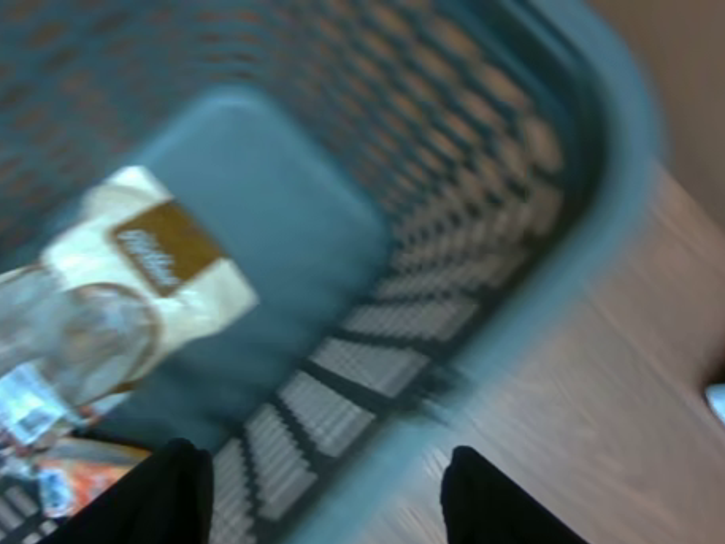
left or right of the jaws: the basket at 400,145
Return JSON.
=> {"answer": "right"}
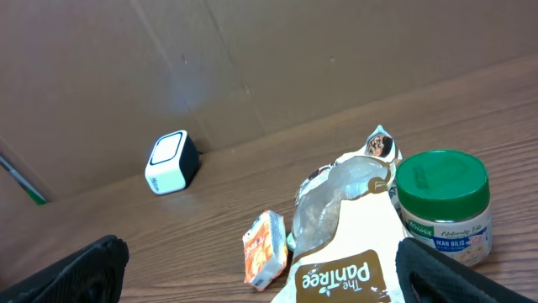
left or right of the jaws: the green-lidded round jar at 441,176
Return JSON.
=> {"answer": "right"}
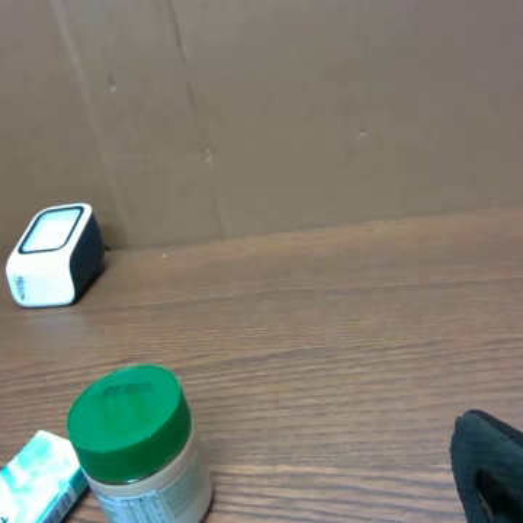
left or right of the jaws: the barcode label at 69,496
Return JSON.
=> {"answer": "left"}
